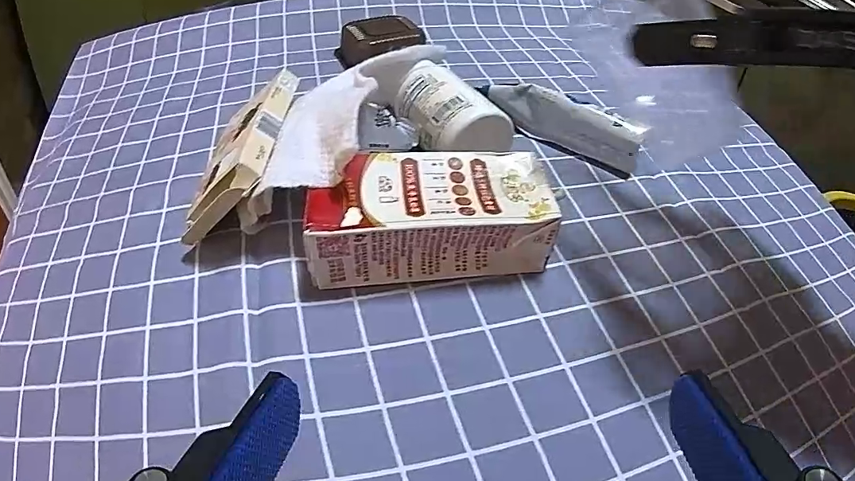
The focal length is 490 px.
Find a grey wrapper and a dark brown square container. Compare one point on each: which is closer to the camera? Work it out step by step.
Grey wrapper: at (571, 123), depth ≈ 30.2 cm
Dark brown square container: at (380, 37), depth ≈ 35.0 cm
Depths: 30.2 < 35.0
Closer: grey wrapper
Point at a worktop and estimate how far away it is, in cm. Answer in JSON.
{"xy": [483, 441], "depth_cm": 17.8}
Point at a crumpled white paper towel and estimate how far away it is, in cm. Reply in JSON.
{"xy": [332, 123], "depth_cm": 22.4}
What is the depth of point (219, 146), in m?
0.257
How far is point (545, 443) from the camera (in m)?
0.180
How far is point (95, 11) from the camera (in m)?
0.962
